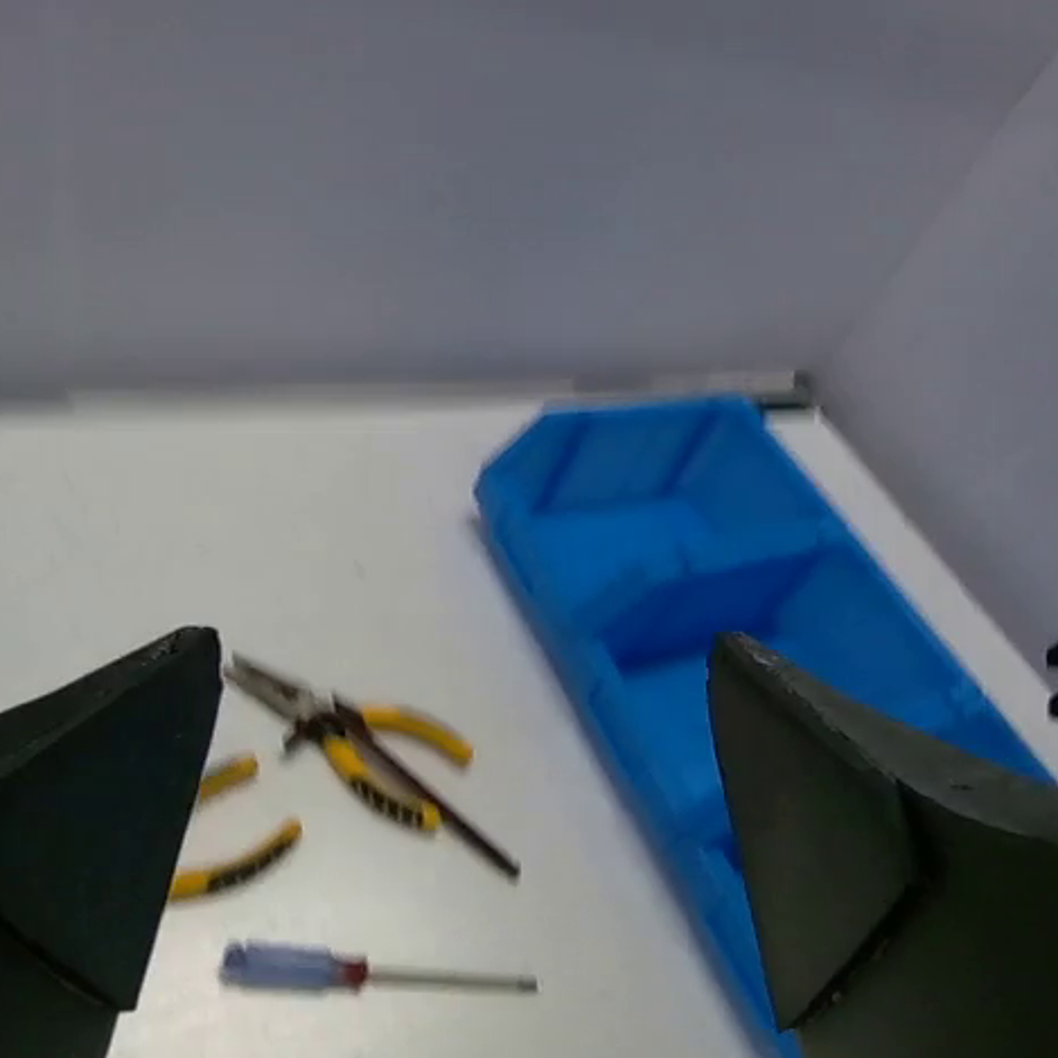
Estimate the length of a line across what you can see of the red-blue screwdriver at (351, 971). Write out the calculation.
Actual size ~ 17.1 cm
Edge pixels: (222, 962), (535, 984)
Size in pixels = sqrt((535 - 222)**2 + (984 - 962)**2) = 314 px
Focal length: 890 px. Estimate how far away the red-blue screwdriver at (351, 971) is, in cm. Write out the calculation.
Distance from the camera = focal length * actual size / size in pixels = 890 * 17.1 / 314 = 48.5 cm
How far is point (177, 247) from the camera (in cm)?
62.0
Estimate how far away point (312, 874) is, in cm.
49.8
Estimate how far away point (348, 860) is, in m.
0.509
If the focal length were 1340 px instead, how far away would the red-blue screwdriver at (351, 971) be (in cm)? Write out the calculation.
Distance from the camera = focal length * actual size / size in pixels = 1340 * 17.1 / 314 = 73.0 cm
